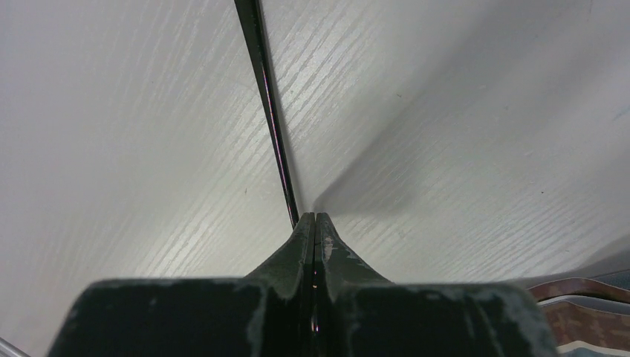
> Depth estimate for the dark utensil near (271, 111), please. Tell me briefly.
Approximately 5.5 in.
> In this picture, how far from the camera is point (560, 251)? Tell me briefly.
Maybe 5.5 in.
> Next, the distance between the dark utensil near (271, 111) and point (536, 71). Tell me briefly.
Somewhere around 4.0 in.
> Estimate how far from the lens point (536, 71) is. Tell me briefly.
4.5 in or so.
> whats closer to the camera point (199, 22) or point (131, 251)
Tell me briefly.
Closer: point (199, 22)
